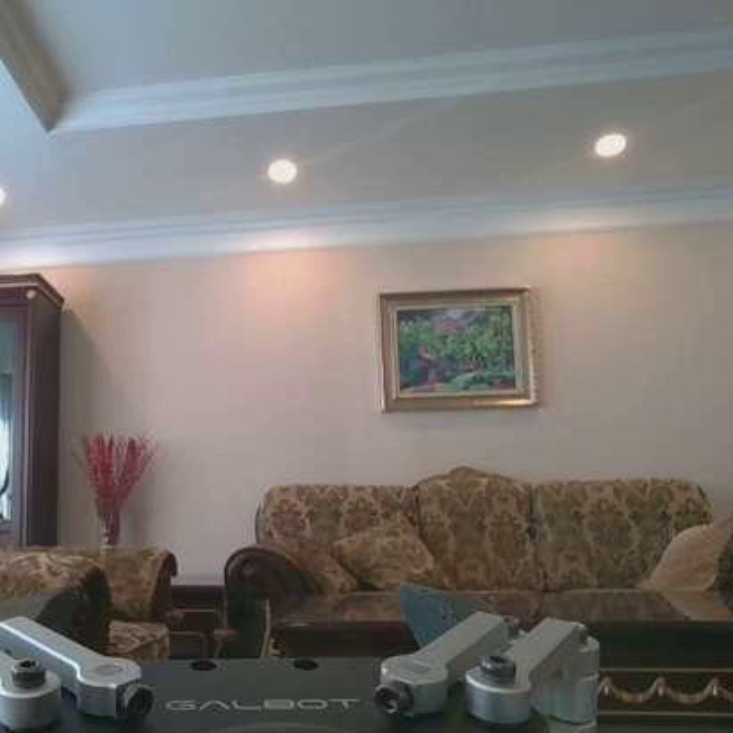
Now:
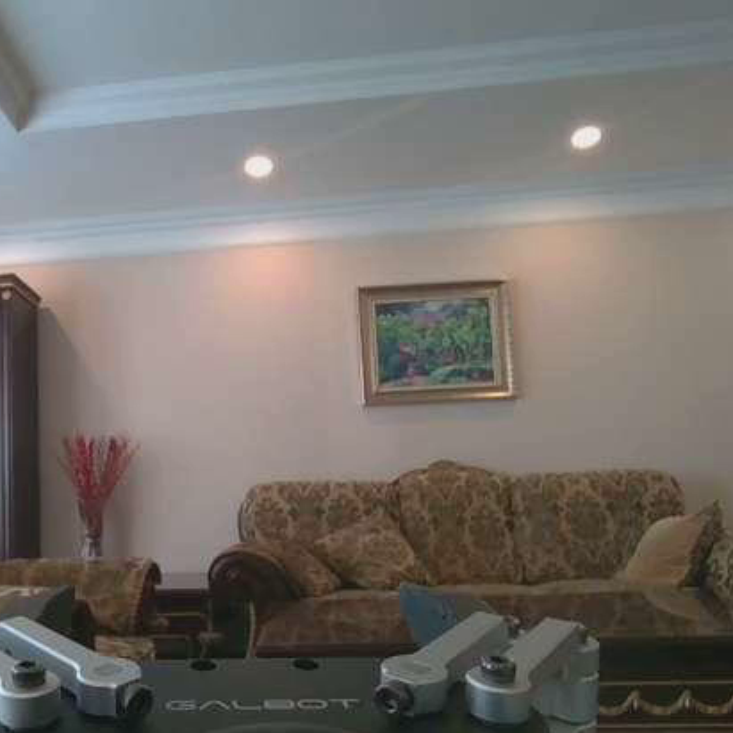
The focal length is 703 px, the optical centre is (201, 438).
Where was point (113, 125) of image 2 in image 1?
[140, 127]
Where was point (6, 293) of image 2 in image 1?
[30, 293]
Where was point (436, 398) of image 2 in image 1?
[456, 405]
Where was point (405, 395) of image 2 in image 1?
[425, 401]
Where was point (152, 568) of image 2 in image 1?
[168, 557]
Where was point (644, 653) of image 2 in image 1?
[670, 638]
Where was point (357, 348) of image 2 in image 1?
[378, 354]
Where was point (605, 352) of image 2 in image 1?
[630, 361]
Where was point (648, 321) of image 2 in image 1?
[674, 331]
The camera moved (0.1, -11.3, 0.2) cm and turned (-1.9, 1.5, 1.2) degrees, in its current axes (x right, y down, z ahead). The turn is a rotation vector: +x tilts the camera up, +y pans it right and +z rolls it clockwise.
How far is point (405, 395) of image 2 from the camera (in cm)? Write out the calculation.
In image 1: (425, 401)
Lens distortion: small
Corrected for the turn = (425, 401) rotated by (1.9, -1.5, -1.2) degrees = (404, 373)
Parallax in y = 373 - 395 = -22 px
Pixels from centre = 373 - 438 = -65 px
Depth = (focal length * move down - pixels from centre * move ahead) / parallax = (703 * (-11.3) - (-65) * 0.2) / (-22) = (-7943.9 - (-13)) / (-22) = -7930.9 / (-22) = 360.5 cm
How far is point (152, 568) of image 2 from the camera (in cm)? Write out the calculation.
In image 1: (168, 557)
Lens distortion: small
Corrected for the turn = (168, 557) rotated by (1.9, -1.5, -1.2) degrees = (152, 534)
Parallax in y = 534 - 568 = -34 px
Pixels from centre = 534 - 438 = 96 px
Depth = (focal length * move down - pixels from centre * move ahead) / parallax = (703 * (-11.3) - 96 * 0.2) / (-34) = (-7943.9 - 19.2) / (-34) = -7963.1 / (-34) = 234.2 cm
